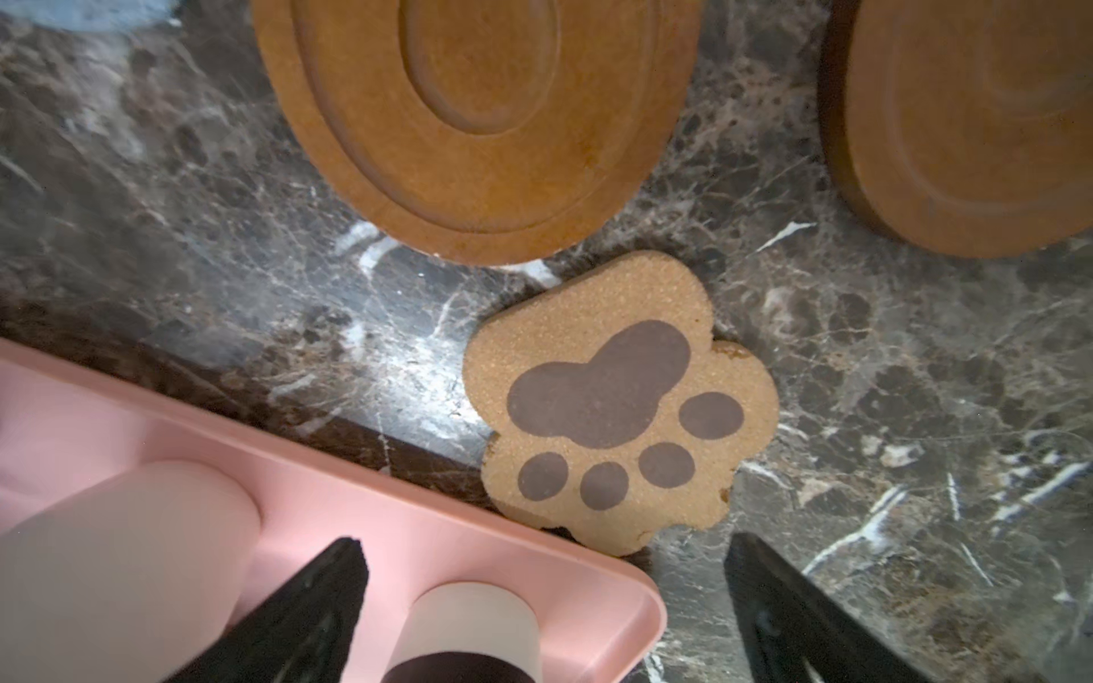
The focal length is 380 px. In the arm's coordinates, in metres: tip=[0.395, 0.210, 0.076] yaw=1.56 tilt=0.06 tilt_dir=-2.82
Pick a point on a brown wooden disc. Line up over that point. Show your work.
Brown wooden disc: at (484, 119)
Spot straight below the gripper: (544, 416)
Offset right in the image ≈ -0.016 m
Offset up in the image ≈ 0.094 m
Image right, in the arm's axes = (cos(yaw), sin(yaw)) = (cos(1.56), sin(1.56)) = (0.011, 1.000)
Image up, in the arm's axes = (-sin(yaw), cos(yaw)) = (-1.000, 0.011)
Move = offset right * image right + offset up * image up = -0.016 * (0.011, 1.000) + 0.094 * (-1.000, 0.011) = (-0.094, -0.015) m
Target = tip + move = (0.395, 0.210) + (-0.094, -0.015) = (0.301, 0.195) m
Distance to move = sqrt((-0.094)^2 + (-0.015)^2) = 0.095 m
Lined up to begin with (within 0.02 m)? 0.095 >= 0.02, so no
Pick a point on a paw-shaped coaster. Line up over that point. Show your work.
Paw-shaped coaster: at (628, 408)
Spot straight below the gripper: (544, 416)
Offset right in the image ≈ 0.032 m
Offset up in the image ≈ 0.003 m
Image right, in the arm's axes = (cos(yaw), sin(yaw)) = (cos(1.56), sin(1.56)) = (0.011, 1.000)
Image up, in the arm's axes = (-sin(yaw), cos(yaw)) = (-1.000, 0.011)
Move = offset right * image right + offset up * image up = 0.032 * (0.011, 1.000) + 0.003 * (-1.000, 0.011) = (-0.003, 0.032) m
Target = tip + move = (0.395, 0.210) + (-0.003, 0.032) = (0.392, 0.242) m
Distance to move = sqrt((-0.003)^2 + 0.032^2) = 0.032 m
Lined up to begin with (within 0.02 m)? 0.032 >= 0.02, so no
